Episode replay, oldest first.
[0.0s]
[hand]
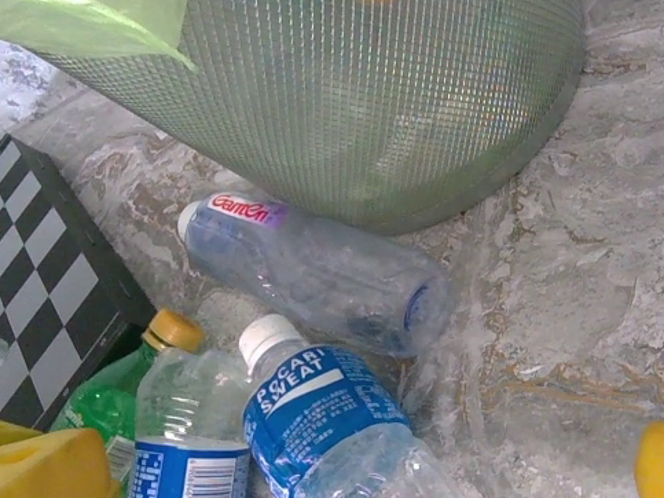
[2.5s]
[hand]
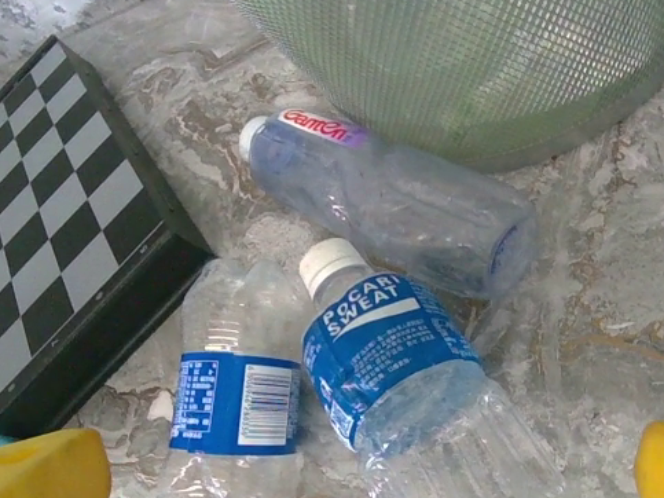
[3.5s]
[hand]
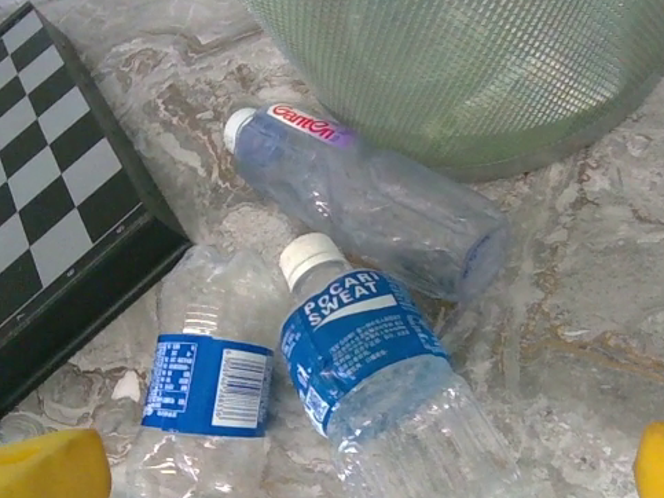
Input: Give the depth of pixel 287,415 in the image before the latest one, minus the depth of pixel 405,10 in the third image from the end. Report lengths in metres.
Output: 0.071 m
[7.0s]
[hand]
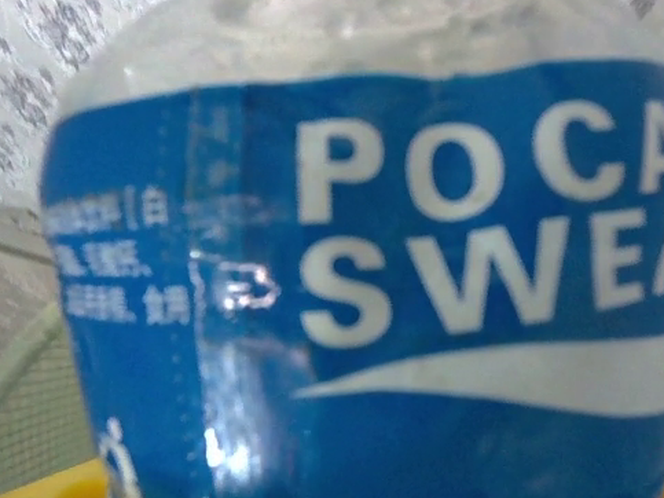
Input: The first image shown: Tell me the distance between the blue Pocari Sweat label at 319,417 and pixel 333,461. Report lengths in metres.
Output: 0.018 m
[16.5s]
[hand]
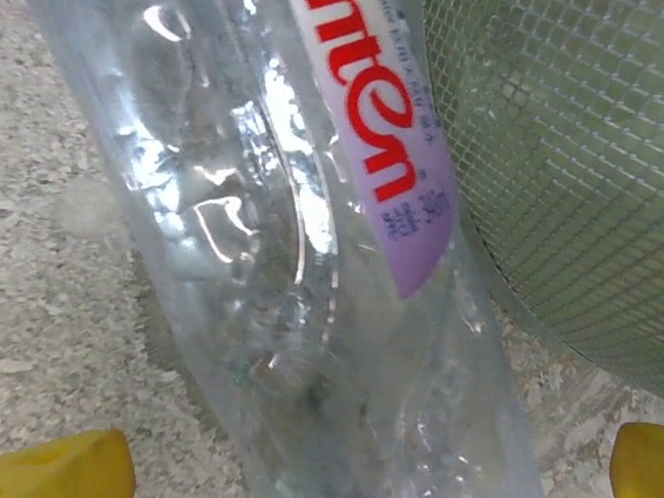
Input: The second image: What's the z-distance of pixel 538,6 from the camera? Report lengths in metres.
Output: 0.182 m
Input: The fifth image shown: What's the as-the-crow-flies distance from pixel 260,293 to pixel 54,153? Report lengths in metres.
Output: 0.050 m
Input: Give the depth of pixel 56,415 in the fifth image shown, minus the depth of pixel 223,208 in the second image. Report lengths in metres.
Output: -0.257 m
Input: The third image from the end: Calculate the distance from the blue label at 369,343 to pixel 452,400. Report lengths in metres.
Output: 0.039 m
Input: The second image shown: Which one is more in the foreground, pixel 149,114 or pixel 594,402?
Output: pixel 594,402
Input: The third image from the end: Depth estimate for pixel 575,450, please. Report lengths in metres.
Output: 0.214 m
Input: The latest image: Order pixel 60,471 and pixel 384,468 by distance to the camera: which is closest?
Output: pixel 60,471
